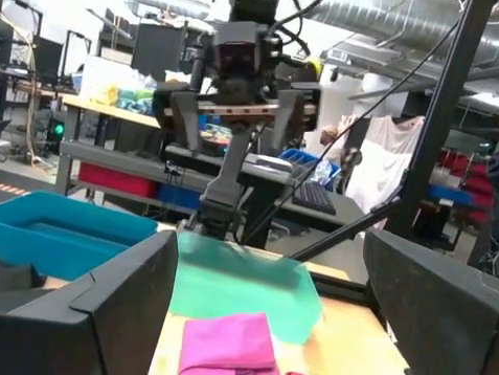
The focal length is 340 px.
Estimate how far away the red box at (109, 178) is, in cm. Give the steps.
True span ≈ 55.6 cm
Edge pixels: (80, 171), (157, 190)
Span in the image = √((157 - 80)² + (190 - 171)²) = 79 px
Distance from the camera = focal length × true span / span in the image = 340 × 55.6 / 79 = 239.3 cm
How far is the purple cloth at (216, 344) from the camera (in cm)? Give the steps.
True span ≈ 11.1 cm
Edge pixels: (182, 344), (271, 344)
Span in the image = 271 - 182 = 89 px
Distance from the camera = focal length × true span / span in the image = 340 × 11.1 / 89 = 42.4 cm
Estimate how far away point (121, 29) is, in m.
5.161
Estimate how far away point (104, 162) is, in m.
2.307
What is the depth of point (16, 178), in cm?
337.8
